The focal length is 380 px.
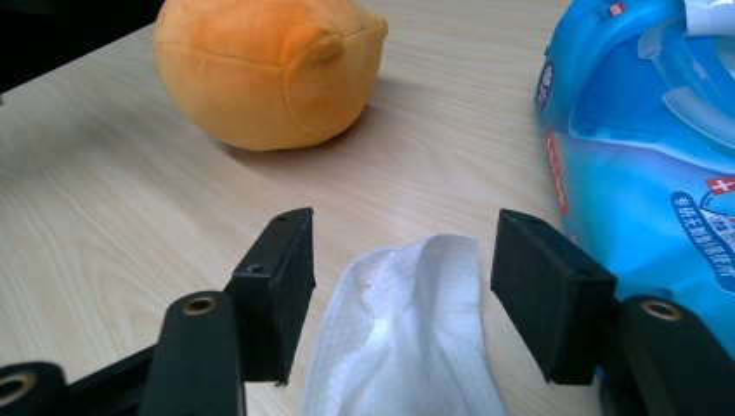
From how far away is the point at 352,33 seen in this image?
0.694ft

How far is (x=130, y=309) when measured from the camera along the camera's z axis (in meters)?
0.198

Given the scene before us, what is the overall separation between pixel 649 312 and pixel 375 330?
0.104m

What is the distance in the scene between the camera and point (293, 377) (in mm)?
159

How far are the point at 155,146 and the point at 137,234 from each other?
0.328 feet

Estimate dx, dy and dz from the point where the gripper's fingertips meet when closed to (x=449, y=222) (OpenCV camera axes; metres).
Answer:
(0.035, 0.001, 0.087)

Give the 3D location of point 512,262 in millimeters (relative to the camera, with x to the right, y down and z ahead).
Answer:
(36, 13, 92)

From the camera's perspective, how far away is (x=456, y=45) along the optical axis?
332mm

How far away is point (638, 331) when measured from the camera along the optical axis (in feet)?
0.193

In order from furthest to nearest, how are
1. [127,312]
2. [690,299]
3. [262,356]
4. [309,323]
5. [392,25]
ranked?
[392,25]
[127,312]
[309,323]
[690,299]
[262,356]

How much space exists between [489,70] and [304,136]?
0.161 metres

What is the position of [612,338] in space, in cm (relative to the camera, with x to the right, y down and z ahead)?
(4.3, 2.3, 6.5)

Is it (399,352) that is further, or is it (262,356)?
(399,352)

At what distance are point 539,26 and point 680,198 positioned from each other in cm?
27.0

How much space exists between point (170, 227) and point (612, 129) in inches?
9.45

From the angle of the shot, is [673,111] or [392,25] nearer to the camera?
[673,111]

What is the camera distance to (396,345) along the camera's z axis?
5.75 inches

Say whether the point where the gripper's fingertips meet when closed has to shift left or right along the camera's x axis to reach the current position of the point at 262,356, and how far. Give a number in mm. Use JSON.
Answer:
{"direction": "left", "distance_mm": 29}

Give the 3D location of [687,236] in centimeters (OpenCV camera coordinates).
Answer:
(9.3, 0.8, 10.8)

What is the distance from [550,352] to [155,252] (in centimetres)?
22.1

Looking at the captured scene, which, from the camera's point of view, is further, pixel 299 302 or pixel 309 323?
pixel 309 323

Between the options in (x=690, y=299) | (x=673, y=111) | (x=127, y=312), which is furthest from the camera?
(x=127, y=312)

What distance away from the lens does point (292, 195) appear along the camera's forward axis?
0.777ft

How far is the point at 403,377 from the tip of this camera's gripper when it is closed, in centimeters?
6.2

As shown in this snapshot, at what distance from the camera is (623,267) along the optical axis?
0.113 metres

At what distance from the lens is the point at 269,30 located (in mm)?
194

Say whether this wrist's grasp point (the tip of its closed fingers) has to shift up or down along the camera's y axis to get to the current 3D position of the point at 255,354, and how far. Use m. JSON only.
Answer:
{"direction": "down", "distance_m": 0.022}
